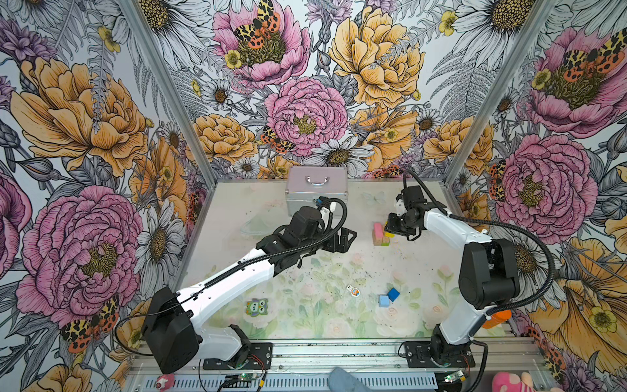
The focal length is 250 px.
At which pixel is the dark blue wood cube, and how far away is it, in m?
(393, 294), 0.861 m
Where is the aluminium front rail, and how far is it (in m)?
(295, 366), 0.747 m
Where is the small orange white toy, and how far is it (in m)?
(355, 291), 0.869 m
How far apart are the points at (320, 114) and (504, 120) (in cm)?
68.1
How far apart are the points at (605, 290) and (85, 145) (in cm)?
128.8
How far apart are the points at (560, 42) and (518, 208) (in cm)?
49.2
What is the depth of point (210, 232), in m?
1.05
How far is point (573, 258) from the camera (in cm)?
66.6
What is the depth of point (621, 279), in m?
0.56
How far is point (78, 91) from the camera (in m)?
0.58
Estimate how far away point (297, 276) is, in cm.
92.0
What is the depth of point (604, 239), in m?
0.59
